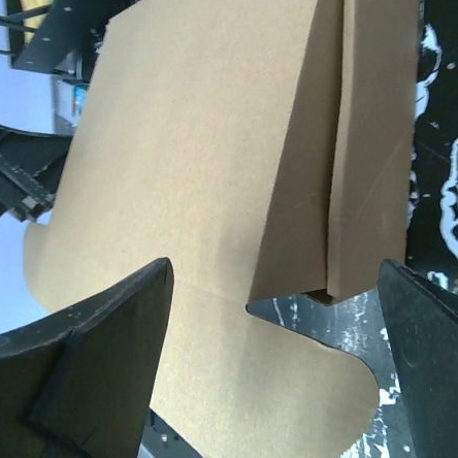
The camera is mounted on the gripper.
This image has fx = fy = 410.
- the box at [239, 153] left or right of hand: left
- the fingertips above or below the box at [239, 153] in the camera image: below
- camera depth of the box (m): 0.17
